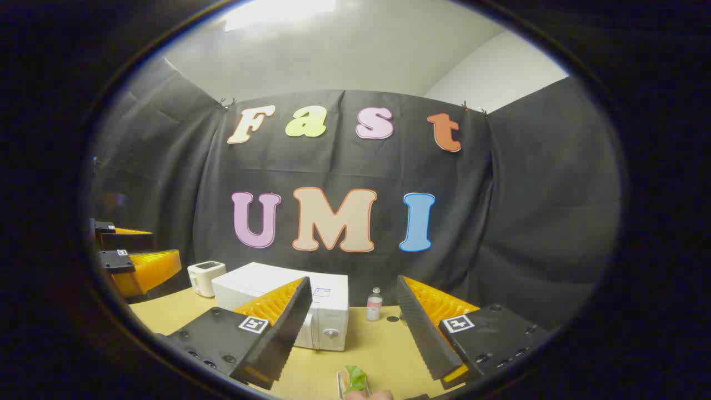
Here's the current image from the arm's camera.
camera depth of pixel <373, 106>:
0.819 m
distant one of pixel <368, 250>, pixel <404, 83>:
pixel <404, 83>
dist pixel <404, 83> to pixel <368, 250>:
1.968 m
